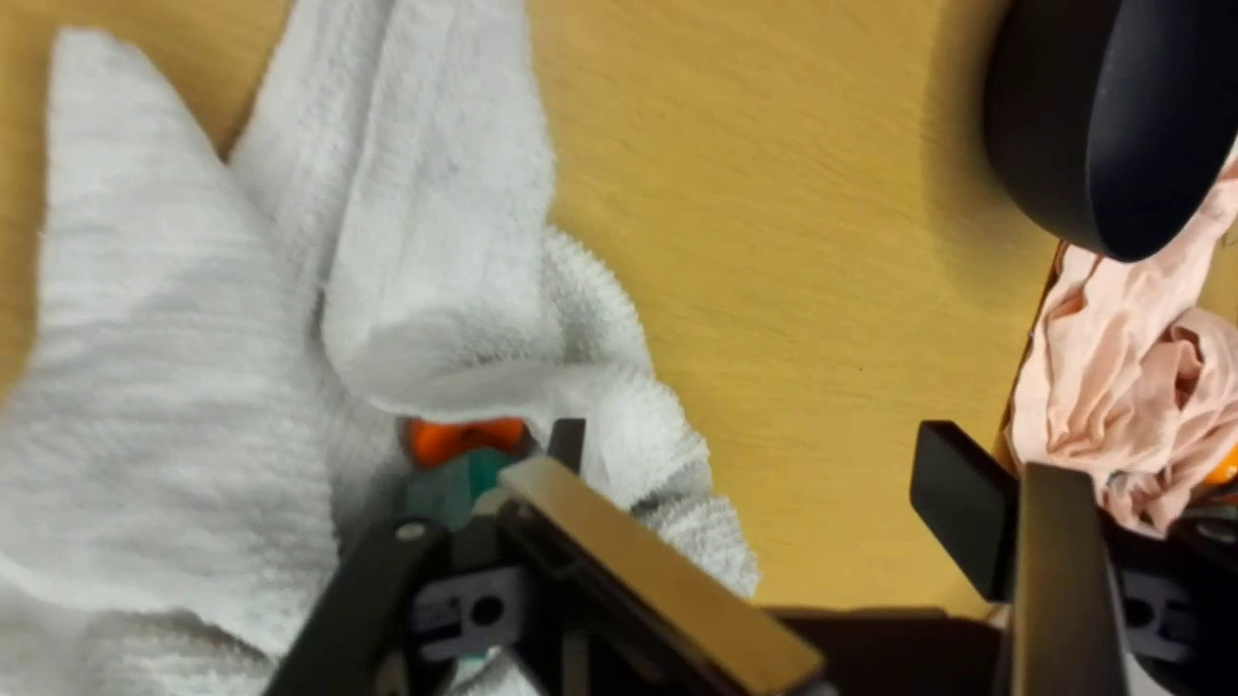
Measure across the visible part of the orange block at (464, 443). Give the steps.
Actual span ≈ 3.7 cm
Edges: (409, 443), (523, 443)
Span in pixels = 523 - 409 = 114 px
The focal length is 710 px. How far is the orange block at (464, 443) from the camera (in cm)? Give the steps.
Depth = focal length * actual span / span in pixels = 710 * 3.7 / 114 = 23.0 cm
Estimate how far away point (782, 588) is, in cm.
39.1
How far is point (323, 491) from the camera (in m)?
0.177
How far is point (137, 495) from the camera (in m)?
0.149
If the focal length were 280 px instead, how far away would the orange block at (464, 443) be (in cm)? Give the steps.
Depth = focal length * actual span / span in pixels = 280 * 3.7 / 114 = 9.1 cm
